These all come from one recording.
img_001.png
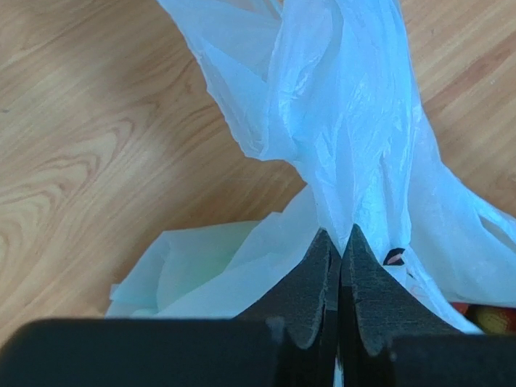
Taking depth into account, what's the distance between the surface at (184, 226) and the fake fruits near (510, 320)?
22.5 cm
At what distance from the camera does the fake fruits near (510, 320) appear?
29.1 cm
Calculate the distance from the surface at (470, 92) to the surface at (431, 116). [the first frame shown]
3.5 cm
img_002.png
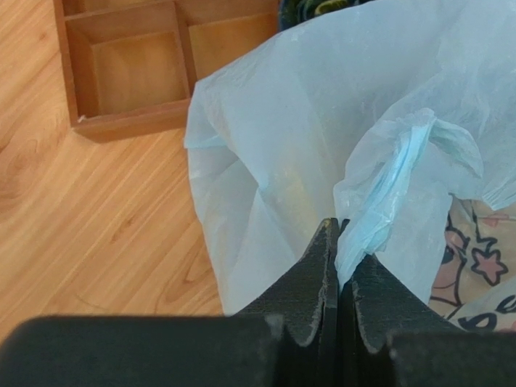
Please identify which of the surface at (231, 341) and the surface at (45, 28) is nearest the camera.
the surface at (231, 341)
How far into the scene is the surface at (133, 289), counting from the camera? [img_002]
40.6 cm
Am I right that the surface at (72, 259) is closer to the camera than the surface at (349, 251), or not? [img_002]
no
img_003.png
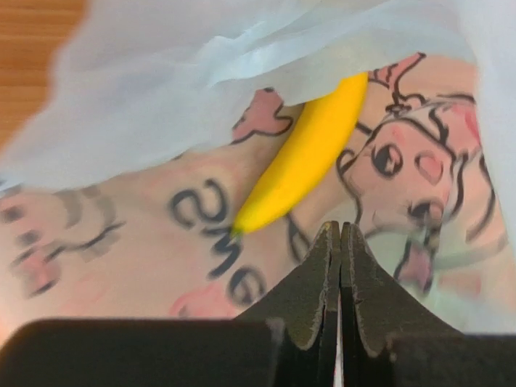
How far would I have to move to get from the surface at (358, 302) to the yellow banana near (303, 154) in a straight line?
16.9 cm
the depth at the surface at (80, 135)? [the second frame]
38.6 cm
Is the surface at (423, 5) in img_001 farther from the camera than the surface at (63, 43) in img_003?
yes
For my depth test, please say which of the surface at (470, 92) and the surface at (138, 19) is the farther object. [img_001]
the surface at (470, 92)
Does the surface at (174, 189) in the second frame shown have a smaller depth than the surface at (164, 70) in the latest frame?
no
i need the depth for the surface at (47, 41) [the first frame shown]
27.3 cm
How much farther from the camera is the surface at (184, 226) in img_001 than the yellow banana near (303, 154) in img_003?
7.6 cm
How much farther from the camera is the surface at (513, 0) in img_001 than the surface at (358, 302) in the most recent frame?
21.6 cm
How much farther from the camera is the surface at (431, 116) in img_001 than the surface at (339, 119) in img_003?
7.2 cm
